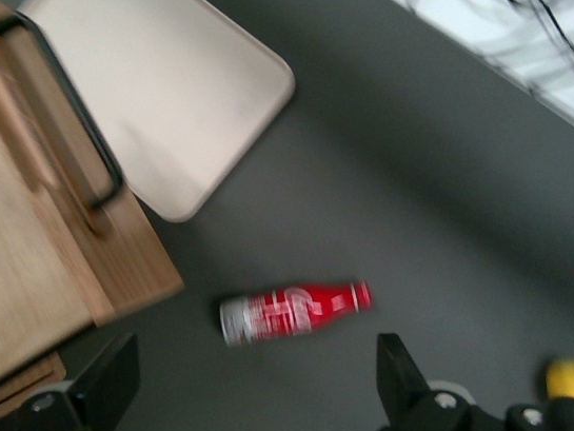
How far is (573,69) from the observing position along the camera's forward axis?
51.9 cm

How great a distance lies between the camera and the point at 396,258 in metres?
0.534

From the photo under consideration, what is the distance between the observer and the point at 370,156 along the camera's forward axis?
53.3cm

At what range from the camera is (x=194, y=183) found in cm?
54.3

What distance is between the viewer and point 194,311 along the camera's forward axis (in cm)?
54.7

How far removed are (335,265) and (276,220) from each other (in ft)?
0.318

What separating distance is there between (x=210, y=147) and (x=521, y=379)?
1.654 ft

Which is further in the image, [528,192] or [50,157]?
[528,192]

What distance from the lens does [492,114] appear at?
0.525 m

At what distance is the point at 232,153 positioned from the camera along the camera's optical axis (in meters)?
0.540

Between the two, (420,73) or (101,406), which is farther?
(420,73)

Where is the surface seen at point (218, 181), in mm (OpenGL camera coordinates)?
(-92, 45, -542)

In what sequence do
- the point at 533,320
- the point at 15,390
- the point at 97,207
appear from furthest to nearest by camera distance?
the point at 533,320 → the point at 15,390 → the point at 97,207

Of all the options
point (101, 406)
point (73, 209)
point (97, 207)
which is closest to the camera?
point (101, 406)

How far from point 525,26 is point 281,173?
370mm

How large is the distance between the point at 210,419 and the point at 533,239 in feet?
1.594

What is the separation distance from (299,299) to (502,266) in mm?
267

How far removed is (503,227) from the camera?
527 millimetres

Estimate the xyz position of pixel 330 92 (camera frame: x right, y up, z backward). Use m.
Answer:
(0.057, 0.164, -0.534)

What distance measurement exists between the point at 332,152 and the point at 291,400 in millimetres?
333

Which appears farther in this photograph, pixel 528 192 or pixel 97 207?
pixel 528 192

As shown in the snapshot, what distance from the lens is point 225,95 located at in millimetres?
539

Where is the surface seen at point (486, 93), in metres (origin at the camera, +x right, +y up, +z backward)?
(0.259, 0.159, -0.525)
